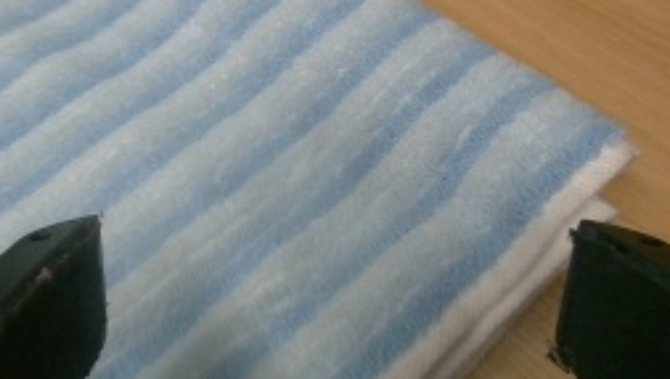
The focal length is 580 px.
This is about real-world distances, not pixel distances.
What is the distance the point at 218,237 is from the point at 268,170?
2.3 cm

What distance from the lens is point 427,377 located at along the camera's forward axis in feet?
0.422

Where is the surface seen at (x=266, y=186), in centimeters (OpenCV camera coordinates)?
(-1.8, -0.1, 15.0)

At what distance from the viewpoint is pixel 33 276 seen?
71 mm

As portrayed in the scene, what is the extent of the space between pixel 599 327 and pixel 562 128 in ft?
0.242

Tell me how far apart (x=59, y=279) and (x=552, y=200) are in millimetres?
113

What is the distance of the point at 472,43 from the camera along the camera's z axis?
16.9cm

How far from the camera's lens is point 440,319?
132 millimetres

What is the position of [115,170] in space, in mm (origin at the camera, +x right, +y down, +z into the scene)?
(-60, -5, 151)

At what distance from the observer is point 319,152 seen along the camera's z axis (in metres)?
0.155

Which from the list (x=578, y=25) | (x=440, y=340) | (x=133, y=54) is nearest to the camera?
(x=440, y=340)

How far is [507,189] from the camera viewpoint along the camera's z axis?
0.146 m

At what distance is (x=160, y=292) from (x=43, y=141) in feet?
0.198

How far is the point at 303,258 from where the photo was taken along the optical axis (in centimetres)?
13.9

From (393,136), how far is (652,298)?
3.39 inches

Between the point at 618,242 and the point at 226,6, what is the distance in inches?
5.44

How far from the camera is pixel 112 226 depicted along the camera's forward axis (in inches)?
5.63

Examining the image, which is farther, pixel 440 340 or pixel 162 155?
pixel 162 155

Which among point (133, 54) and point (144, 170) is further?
point (133, 54)

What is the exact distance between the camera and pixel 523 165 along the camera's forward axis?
0.148 meters

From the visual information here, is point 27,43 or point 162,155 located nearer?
point 162,155

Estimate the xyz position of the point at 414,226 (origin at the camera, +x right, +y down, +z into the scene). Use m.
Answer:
(0.019, 0.009, 0.143)

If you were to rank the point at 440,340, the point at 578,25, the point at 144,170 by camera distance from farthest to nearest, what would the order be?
the point at 578,25, the point at 144,170, the point at 440,340
